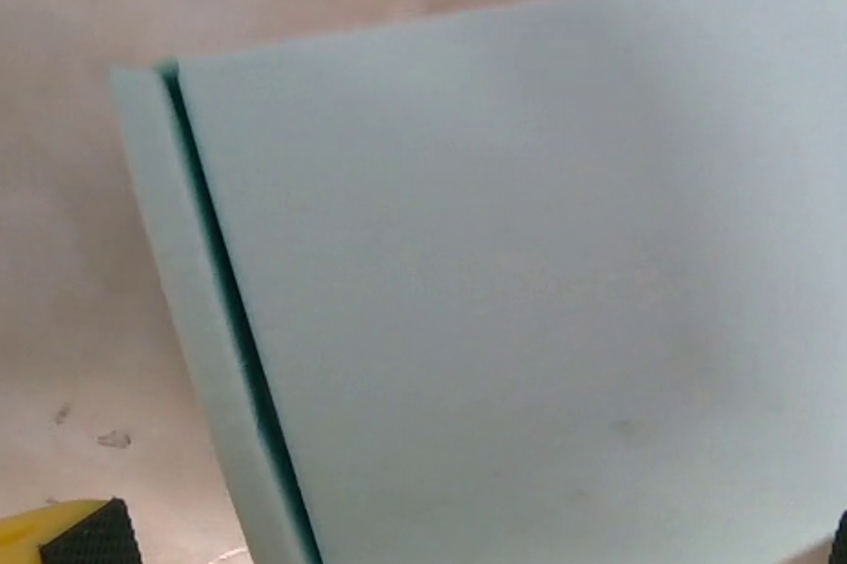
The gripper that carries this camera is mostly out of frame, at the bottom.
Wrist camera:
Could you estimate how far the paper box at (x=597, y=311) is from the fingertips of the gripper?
Something like 1.5 inches.
